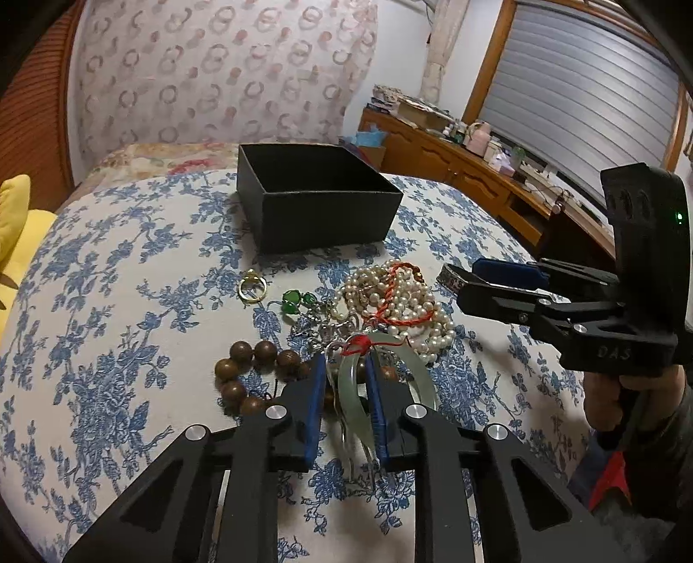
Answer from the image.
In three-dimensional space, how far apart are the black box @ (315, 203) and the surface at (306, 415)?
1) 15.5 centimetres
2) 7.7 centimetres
1) 15.5 centimetres
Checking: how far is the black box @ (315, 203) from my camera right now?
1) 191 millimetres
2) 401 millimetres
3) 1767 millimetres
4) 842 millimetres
1) 191 millimetres
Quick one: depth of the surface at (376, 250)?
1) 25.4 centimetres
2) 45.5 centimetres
1) 25.4 centimetres
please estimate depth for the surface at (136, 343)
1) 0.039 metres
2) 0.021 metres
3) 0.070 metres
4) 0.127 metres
4) 0.127 metres
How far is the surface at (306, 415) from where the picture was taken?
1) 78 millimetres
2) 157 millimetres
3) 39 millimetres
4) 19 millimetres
1) 78 millimetres
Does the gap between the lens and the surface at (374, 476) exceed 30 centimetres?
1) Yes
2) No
2) No
